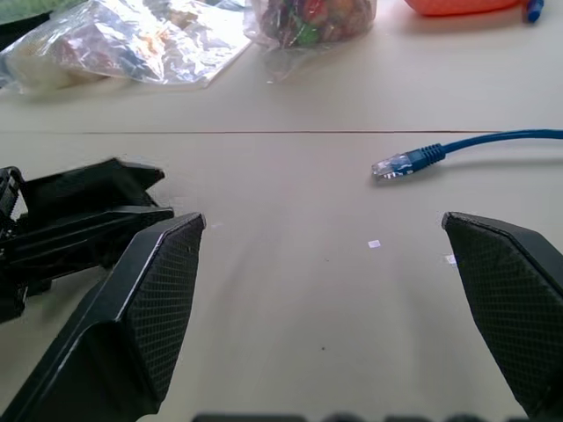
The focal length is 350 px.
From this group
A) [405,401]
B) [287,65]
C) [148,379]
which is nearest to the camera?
[148,379]

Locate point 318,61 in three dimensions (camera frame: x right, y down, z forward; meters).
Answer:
(0.043, -0.155, 0.357)

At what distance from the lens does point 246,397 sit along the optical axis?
12.5 cm

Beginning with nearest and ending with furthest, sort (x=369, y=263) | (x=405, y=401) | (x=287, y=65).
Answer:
(x=405, y=401) < (x=369, y=263) < (x=287, y=65)

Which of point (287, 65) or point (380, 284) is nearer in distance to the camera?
point (380, 284)

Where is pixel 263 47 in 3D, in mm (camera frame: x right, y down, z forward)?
(-16, -198, 416)

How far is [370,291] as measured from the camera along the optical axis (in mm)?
146

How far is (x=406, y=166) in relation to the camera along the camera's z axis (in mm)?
197

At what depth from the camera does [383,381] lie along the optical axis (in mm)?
119

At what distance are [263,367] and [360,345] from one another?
0.125 ft

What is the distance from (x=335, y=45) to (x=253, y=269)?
0.998 feet

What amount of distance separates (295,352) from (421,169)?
12.7cm

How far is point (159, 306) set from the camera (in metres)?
0.070

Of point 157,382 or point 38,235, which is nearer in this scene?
point 157,382

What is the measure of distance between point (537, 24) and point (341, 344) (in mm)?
355

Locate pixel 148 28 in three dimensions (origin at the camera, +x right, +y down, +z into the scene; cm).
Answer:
(-15.7, -22.3, 42.0)

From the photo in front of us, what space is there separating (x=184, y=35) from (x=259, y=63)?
0.400ft

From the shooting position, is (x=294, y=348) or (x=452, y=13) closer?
(x=294, y=348)

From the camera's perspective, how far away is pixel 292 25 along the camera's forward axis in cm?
37.8

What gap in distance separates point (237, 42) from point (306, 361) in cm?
40.5

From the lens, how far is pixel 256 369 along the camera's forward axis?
0.133 meters

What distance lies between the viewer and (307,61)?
362 millimetres

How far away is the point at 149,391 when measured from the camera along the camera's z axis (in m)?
0.065
